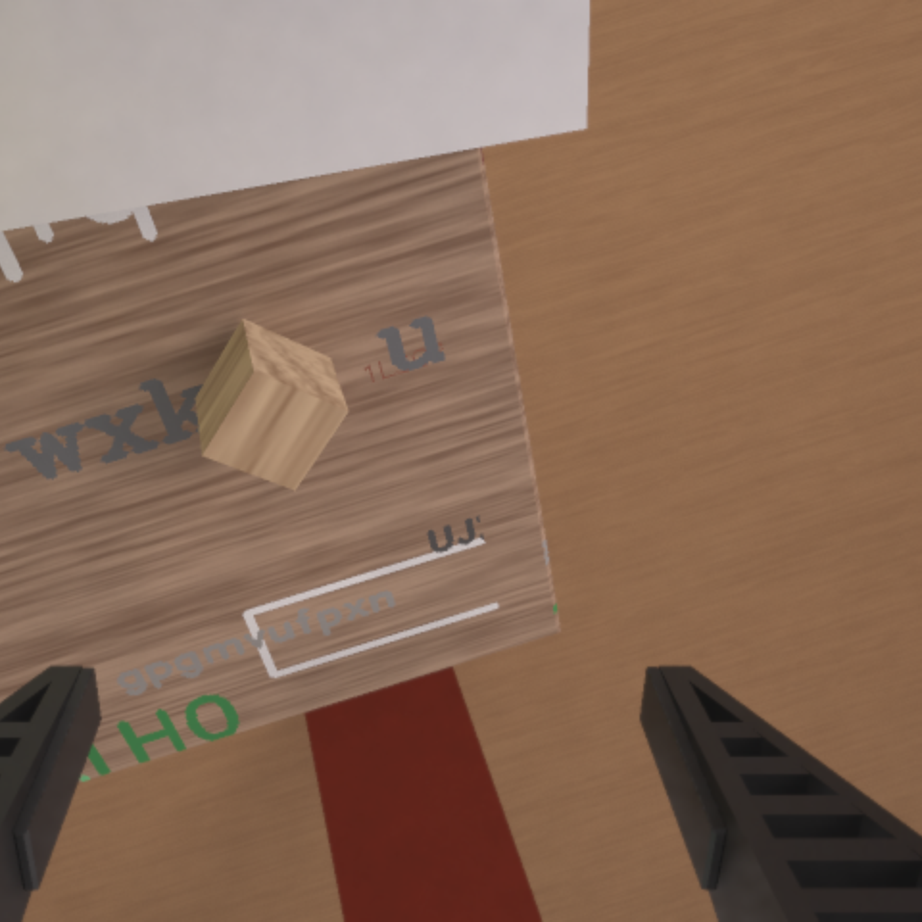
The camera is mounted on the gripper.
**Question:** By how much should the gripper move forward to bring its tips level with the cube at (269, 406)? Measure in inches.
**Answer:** 5.6 in

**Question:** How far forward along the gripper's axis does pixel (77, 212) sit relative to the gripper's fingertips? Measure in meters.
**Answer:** 0.150 m

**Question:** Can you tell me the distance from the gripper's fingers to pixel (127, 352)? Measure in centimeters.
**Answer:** 17.8 cm

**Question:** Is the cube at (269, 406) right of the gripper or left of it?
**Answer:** left

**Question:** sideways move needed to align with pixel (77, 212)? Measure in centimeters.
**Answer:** 7.8 cm left

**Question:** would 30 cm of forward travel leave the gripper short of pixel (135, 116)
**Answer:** no

